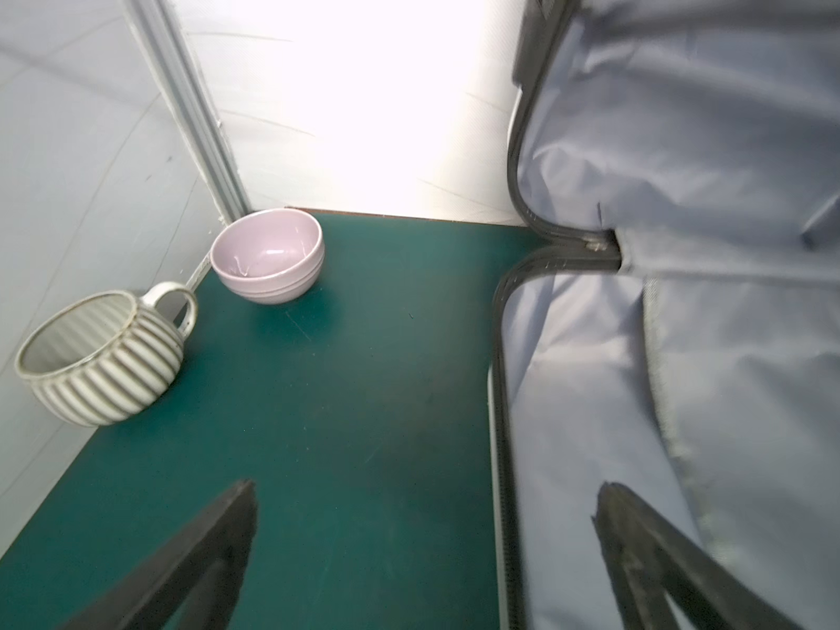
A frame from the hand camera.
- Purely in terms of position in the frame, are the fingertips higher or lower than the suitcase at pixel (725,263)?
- lower
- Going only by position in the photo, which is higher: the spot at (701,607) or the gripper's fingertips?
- the gripper's fingertips
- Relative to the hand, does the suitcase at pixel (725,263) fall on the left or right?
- right
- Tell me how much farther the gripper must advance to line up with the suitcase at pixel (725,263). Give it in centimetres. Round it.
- 20 cm
